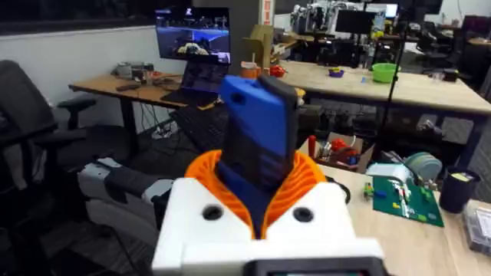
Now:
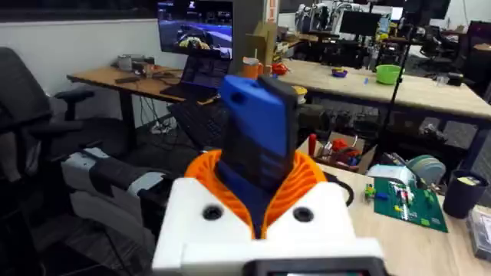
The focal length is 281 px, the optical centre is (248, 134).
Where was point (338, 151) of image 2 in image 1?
[337, 151]
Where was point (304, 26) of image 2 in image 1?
[299, 27]
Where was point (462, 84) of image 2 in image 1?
[458, 80]
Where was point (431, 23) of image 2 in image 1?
[426, 19]
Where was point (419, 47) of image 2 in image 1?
[414, 44]
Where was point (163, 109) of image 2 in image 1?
[164, 114]
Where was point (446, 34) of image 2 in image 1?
[441, 29]
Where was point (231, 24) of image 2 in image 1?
[228, 29]
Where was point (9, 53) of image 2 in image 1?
[10, 65]
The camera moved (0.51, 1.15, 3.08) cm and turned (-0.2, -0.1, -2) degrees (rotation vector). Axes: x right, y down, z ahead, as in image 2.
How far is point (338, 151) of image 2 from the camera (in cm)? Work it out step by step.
In image 1: (337, 151)
Lens distortion: small
Corrected for the turn = (337, 151) rotated by (0.2, 0.1, 2) degrees = (337, 153)
Shift in y = 153 - 151 = 2 px, too small to triangulate
Depth ≈ 112.3 cm
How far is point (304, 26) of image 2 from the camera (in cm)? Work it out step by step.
In image 1: (299, 27)
Lens distortion: small
Corrected for the turn = (299, 27) rotated by (0.2, 0.1, 2) degrees = (303, 28)
Shift in y = 28 - 26 = 2 px, too small to triangulate
Depth ≈ 494.2 cm
